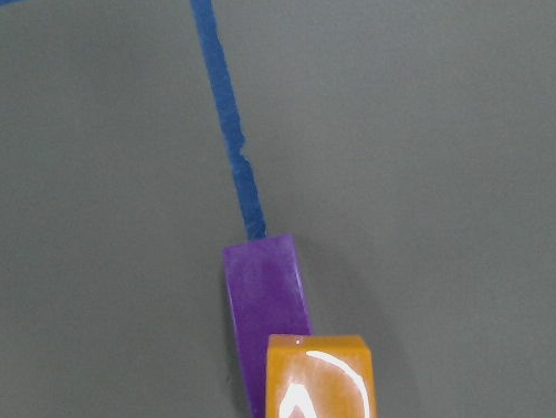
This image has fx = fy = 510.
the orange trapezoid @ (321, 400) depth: 15.1 cm
